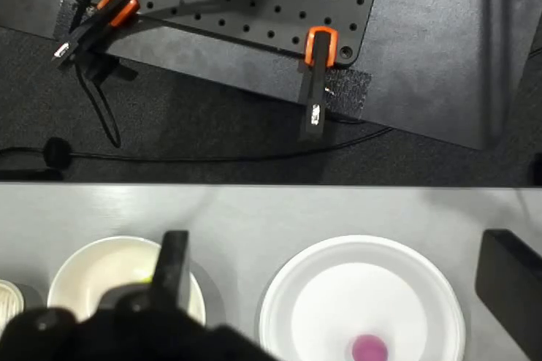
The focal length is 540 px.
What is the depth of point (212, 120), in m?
1.473
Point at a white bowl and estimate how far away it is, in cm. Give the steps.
Location: (357, 286)
Endpoints: (261, 307), (456, 298)
Span in pixels = sqrt((456 - 261)^2 + (307 - 298)^2) = 195 px
Real span ≈ 21.6 cm
Depth = focal length * real span / span in pixels = 540 * 21.6 / 195 = 59.8 cm
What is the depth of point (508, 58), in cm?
61.8
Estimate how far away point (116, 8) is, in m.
0.647
